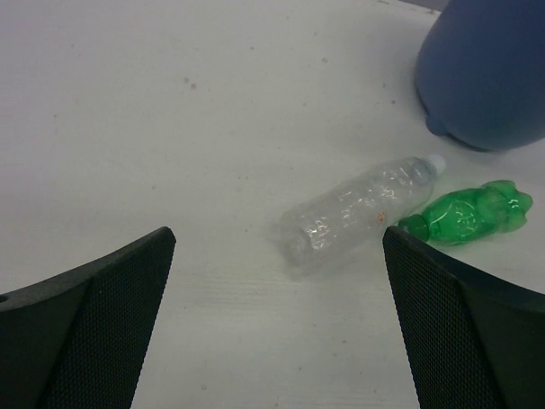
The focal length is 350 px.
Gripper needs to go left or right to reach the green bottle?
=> right
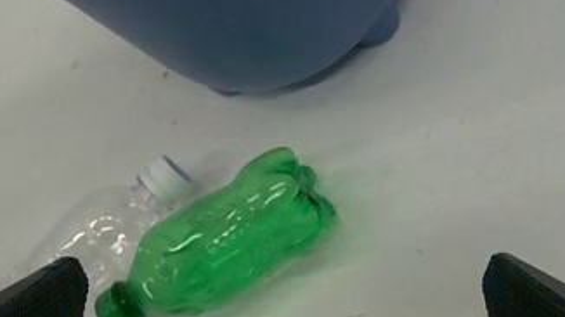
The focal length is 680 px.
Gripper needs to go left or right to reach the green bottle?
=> left
